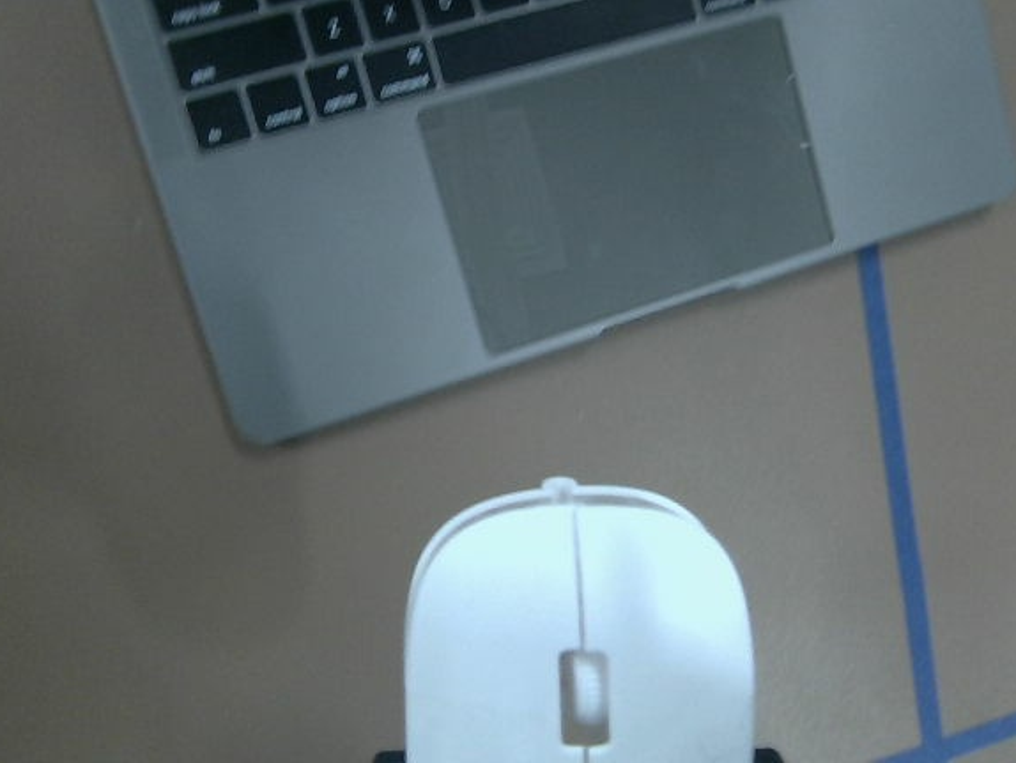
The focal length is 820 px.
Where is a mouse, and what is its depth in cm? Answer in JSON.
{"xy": [574, 581], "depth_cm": 11.1}
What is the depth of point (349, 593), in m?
0.288
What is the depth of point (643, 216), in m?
0.294
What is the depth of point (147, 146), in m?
0.263
